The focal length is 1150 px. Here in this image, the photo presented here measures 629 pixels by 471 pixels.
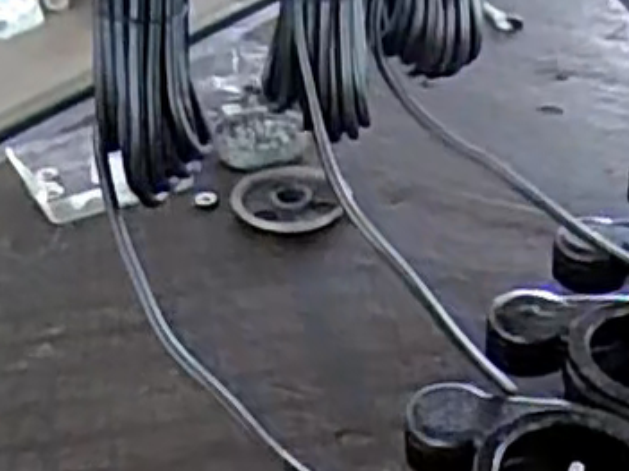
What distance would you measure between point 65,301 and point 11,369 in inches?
3.65

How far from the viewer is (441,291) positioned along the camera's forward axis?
104.6 centimetres

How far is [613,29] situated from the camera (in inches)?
59.90

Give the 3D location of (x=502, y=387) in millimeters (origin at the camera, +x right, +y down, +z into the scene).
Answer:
(113, 91, 680)

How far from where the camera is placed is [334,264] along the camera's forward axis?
1.110 meters

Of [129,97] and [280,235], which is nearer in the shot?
[129,97]

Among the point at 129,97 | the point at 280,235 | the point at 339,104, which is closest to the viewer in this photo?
the point at 129,97

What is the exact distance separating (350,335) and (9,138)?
0.479 m

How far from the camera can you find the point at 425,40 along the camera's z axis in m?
0.761

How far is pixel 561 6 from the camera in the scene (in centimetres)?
158.3

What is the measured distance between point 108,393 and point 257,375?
122 mm

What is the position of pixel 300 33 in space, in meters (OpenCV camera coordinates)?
(-0.007, -0.107, 0.622)

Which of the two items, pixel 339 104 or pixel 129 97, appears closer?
pixel 129 97

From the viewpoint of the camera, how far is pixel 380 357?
98.7cm

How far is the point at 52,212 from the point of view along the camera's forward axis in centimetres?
118.3

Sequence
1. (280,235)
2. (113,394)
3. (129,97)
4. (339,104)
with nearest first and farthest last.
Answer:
(129,97) < (339,104) < (113,394) < (280,235)

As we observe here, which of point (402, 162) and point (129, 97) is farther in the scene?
point (402, 162)

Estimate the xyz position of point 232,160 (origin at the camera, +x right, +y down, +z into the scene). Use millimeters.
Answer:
(-87, -80, 1245)

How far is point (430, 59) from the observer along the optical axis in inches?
30.51

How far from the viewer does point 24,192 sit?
1.214m

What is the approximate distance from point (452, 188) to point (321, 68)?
594 millimetres

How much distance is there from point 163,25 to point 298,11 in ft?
0.275

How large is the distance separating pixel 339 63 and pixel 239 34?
34.63 inches
